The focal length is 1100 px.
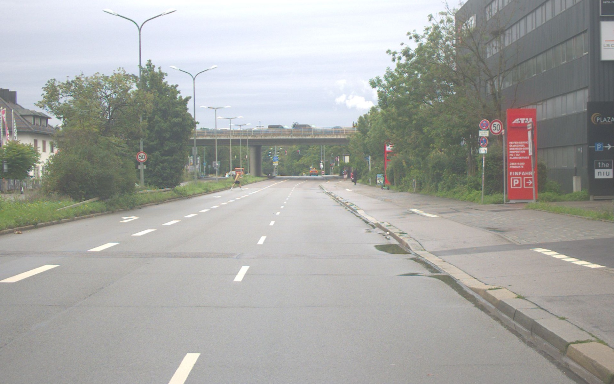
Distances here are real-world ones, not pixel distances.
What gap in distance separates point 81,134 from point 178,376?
36.3 meters

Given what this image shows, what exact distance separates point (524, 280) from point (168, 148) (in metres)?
52.3

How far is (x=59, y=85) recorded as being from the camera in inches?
1895

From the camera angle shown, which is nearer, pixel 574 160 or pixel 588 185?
pixel 588 185

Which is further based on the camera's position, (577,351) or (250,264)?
(250,264)

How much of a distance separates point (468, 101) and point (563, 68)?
20.8 ft

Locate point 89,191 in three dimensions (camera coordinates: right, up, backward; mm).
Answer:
(-8233, -125, -41933)

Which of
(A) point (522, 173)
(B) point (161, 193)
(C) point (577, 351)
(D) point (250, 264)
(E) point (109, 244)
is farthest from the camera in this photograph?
(B) point (161, 193)

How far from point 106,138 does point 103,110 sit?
1869 millimetres

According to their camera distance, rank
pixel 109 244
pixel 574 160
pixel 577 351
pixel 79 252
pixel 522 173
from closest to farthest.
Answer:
pixel 577 351 → pixel 79 252 → pixel 109 244 → pixel 522 173 → pixel 574 160

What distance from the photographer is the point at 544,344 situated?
32.5 feet

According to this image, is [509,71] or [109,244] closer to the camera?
[109,244]

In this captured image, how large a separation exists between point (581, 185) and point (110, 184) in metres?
19.0

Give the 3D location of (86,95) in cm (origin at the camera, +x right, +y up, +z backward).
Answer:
(-935, 391, -4679)

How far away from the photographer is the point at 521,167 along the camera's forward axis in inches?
1629

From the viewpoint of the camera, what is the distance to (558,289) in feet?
43.5

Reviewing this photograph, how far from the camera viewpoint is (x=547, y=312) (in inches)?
443

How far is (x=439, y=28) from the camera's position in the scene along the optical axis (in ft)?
185

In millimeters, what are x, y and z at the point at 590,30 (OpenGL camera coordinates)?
(11242, 6170, -43172)

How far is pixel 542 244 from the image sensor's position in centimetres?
2117

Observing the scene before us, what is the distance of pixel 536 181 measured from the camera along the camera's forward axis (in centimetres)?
4140

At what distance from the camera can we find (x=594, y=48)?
140 ft

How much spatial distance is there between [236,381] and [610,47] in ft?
119
